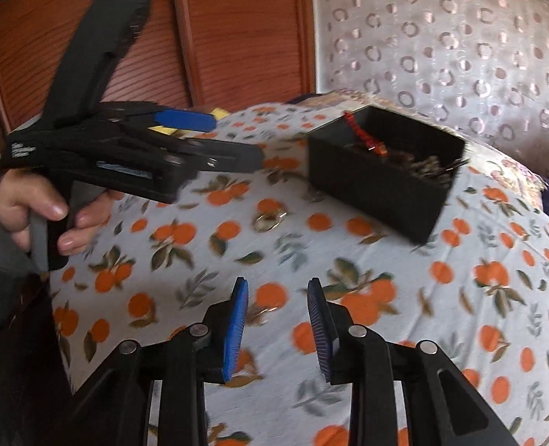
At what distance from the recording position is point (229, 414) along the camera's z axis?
0.323ft

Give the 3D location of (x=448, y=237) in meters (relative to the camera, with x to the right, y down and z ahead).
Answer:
(0.152, 0.012, 0.169)

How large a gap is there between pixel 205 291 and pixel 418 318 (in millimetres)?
147

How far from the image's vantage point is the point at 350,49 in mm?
1633

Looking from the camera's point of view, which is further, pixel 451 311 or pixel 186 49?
pixel 186 49

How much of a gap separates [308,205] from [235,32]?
3.180ft

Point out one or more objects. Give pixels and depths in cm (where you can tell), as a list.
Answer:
- wooden wardrobe [221, 34]: 71.4 cm
- black open box [376, 189]: 17.2 cm
- red bracelet [362, 135]

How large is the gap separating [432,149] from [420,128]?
0.088ft

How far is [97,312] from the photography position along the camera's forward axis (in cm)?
14.6

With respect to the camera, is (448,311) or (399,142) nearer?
(448,311)

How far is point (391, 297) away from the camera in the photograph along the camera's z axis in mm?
141

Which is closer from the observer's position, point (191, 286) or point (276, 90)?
point (191, 286)

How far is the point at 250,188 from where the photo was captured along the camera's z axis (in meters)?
0.239

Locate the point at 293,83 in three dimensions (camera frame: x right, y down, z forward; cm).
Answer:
(10.0, -76.8, 115.6)

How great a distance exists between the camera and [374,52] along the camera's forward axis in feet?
4.973

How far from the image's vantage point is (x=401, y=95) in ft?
5.313

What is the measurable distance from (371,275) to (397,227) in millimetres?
51

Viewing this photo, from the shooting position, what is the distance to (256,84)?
986 mm
